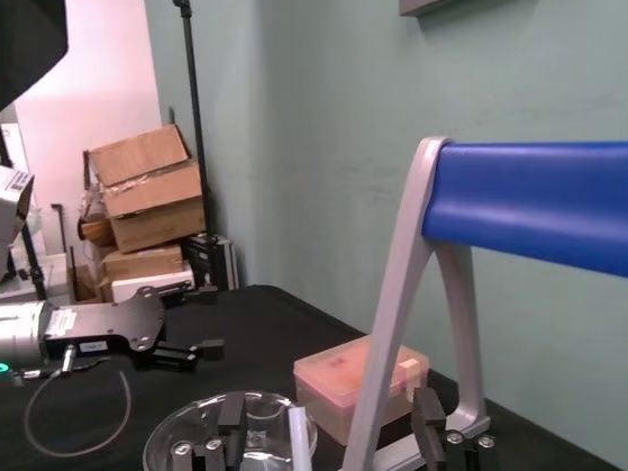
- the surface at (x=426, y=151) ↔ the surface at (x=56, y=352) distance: 0.349 m
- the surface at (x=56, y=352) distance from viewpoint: 0.372 m
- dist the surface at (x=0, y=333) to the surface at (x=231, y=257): 1.439 m
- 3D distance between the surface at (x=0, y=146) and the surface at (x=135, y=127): 1.577 m
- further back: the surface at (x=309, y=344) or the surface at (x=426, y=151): the surface at (x=309, y=344)
